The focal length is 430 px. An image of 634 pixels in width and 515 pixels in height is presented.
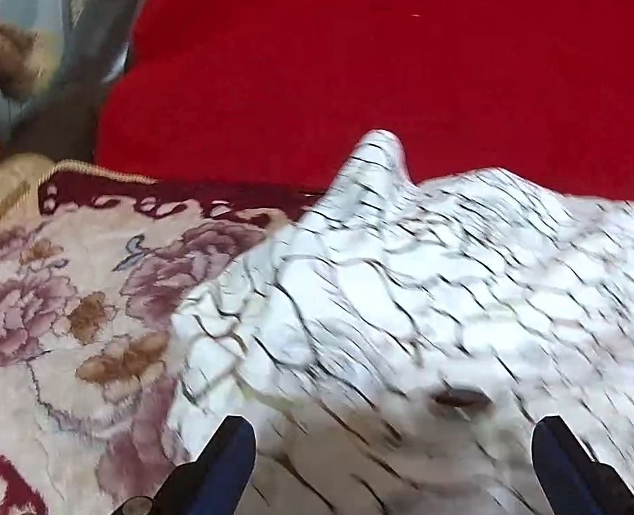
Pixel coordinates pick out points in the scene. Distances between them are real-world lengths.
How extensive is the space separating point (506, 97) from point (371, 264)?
295 mm

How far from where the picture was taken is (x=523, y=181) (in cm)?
30.8

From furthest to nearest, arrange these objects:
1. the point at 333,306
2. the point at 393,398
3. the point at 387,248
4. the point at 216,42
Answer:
the point at 216,42 > the point at 387,248 > the point at 333,306 > the point at 393,398

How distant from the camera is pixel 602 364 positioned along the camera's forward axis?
16.5 centimetres

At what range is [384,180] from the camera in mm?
287

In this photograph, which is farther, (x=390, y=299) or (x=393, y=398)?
(x=390, y=299)

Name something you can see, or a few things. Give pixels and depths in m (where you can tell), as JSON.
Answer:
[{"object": "white crackle-print garment", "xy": [502, 331], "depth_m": 0.200}, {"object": "floral blanket", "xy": [13, 317]}, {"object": "broad red blanket", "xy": [496, 40], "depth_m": 0.403}]

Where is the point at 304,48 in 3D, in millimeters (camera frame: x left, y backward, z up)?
(23, -474, 255)

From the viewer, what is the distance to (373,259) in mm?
243

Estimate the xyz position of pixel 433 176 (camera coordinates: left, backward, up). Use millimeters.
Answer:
(-118, -423, 86)

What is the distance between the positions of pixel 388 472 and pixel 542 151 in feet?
1.27

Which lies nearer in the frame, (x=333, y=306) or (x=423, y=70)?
(x=333, y=306)

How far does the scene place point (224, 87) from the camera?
50.6 centimetres

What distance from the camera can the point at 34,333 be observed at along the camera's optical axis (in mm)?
286

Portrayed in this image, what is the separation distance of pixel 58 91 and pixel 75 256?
0.51 m

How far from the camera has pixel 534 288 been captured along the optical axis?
0.728 feet

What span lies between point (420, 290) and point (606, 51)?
39.9 centimetres

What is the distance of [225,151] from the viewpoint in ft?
1.62
